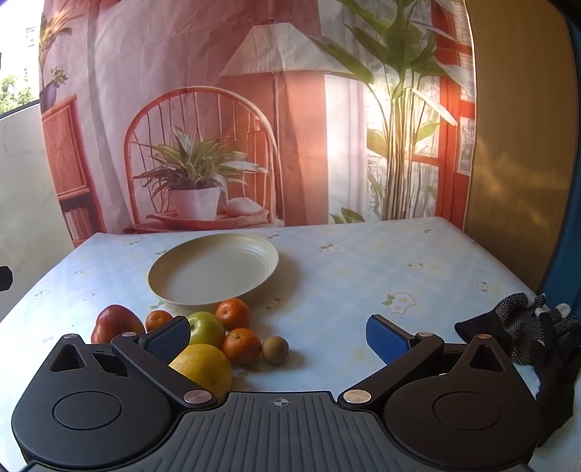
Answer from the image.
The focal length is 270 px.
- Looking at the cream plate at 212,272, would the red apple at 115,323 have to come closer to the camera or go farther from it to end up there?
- Farther
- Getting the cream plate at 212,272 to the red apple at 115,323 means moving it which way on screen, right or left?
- Left
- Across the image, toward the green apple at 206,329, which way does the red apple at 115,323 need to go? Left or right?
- Right
